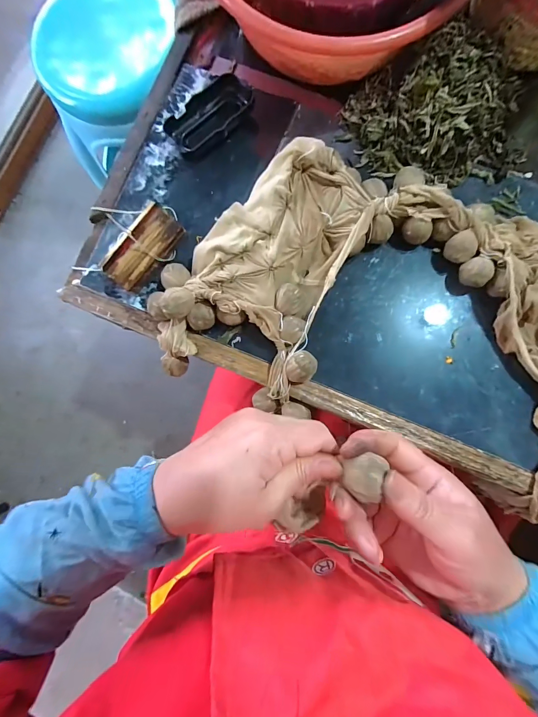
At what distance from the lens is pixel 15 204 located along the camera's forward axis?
1.073 metres

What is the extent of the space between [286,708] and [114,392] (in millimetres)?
991

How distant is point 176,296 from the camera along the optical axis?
325 millimetres

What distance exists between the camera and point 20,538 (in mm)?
201

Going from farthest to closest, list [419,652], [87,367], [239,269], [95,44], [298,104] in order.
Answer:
[87,367] > [95,44] > [298,104] > [239,269] > [419,652]

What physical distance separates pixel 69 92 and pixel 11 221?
637mm

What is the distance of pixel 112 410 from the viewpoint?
1011 millimetres

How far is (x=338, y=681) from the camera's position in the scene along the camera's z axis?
0.175 m

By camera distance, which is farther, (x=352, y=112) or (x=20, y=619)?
(x=352, y=112)

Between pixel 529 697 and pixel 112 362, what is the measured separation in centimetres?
106.5

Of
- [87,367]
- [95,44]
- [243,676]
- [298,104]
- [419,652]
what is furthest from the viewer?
[87,367]

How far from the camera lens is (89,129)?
2.244 feet

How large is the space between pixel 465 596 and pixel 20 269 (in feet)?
4.472

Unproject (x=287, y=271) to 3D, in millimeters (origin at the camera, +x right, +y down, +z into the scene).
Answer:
(20, -96, 354)

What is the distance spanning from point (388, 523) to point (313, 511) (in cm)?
5.6

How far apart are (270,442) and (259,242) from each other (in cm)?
22.8

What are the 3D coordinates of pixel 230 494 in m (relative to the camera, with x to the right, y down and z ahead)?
(-0.022, 0.079, 0.188)

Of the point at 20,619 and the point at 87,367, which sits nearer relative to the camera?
the point at 20,619

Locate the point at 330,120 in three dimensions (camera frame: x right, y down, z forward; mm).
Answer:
(75, -289, 389)

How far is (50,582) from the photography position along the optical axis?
0.190 metres

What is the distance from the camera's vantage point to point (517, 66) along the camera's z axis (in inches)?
15.16

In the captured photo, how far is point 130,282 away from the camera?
35.7 cm

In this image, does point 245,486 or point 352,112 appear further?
point 352,112
